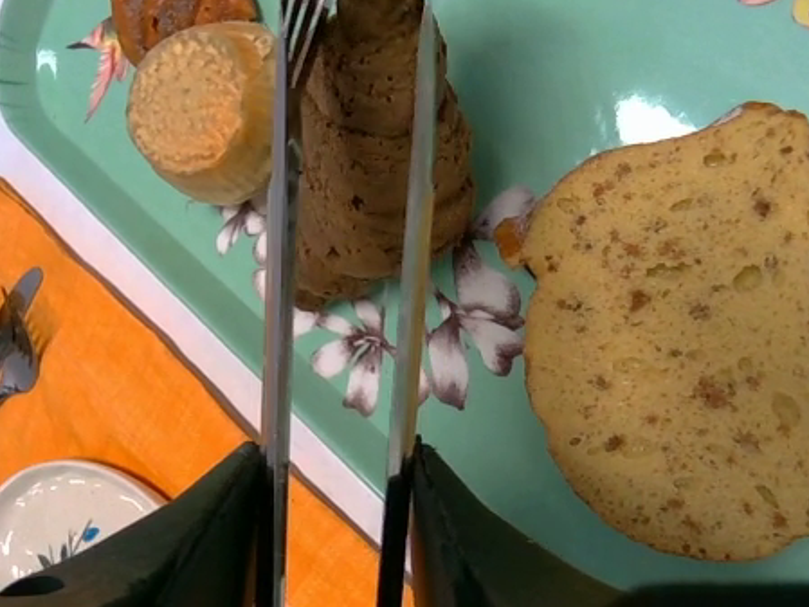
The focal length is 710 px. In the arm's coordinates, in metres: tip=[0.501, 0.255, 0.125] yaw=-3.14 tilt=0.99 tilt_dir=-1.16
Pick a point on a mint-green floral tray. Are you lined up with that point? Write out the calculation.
Mint-green floral tray: at (656, 45)
Going straight down, the gripper lands at: (500, 428)
Offset right in the picture ≈ 0.048 m
Offset up in the picture ≈ 0.113 m
Picture right, in the arm's axes = (cos(yaw), sin(yaw)) = (cos(-3.14), sin(-3.14)) = (-1.000, -0.002)
Picture up, in the arm's axes = (-sin(yaw), cos(yaw)) = (0.002, -1.000)
Move = offset right × picture right + offset up × picture up = 0.048 × (-1.000, -0.002) + 0.113 × (0.002, -1.000) = (-0.048, -0.113) m
Target = tip + move = (0.501, 0.255) + (-0.048, -0.113) = (0.453, 0.142) m
Length of the move = √((-0.048)² + (-0.113)²) = 0.123 m
Lined up (within 0.02 m)? 0.123 ≥ 0.02, so no
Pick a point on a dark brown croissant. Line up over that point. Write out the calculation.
Dark brown croissant: at (364, 135)
Going straight down, the gripper lands at: (500, 428)
Offset right in the picture ≈ -0.012 m
Offset up in the picture ≈ 0.079 m
Picture right, in the arm's axes = (cos(yaw), sin(yaw)) = (cos(-3.14), sin(-3.14)) = (-1.000, -0.002)
Picture up, in the arm's axes = (-sin(yaw), cos(yaw)) = (0.002, -1.000)
Move = offset right × picture right + offset up × picture up = -0.012 × (-1.000, -0.002) + 0.079 × (0.002, -1.000) = (0.012, -0.079) m
Target = tip + move = (0.501, 0.255) + (0.012, -0.079) = (0.513, 0.176) m
Length of the move = √(0.012² + (-0.079)²) = 0.080 m
Already lined up (within 0.02 m)? 0.080 ≥ 0.02, so no
